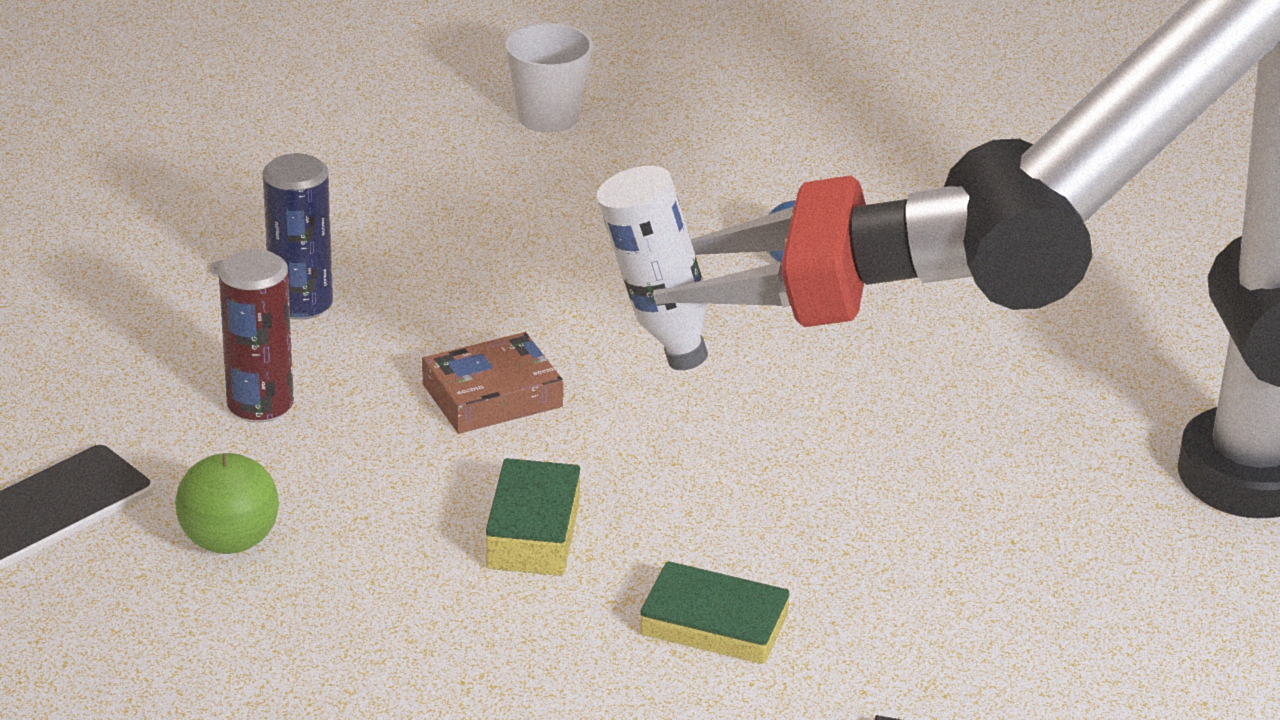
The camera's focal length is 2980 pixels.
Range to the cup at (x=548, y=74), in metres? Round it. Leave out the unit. 2.7
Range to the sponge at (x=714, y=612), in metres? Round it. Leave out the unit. 2.1
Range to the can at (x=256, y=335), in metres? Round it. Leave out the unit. 2.3
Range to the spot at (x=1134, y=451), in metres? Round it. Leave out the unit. 2.4
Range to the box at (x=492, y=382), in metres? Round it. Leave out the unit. 2.4
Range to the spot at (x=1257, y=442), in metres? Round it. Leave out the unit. 2.3
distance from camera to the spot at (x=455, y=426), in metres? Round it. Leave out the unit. 2.3
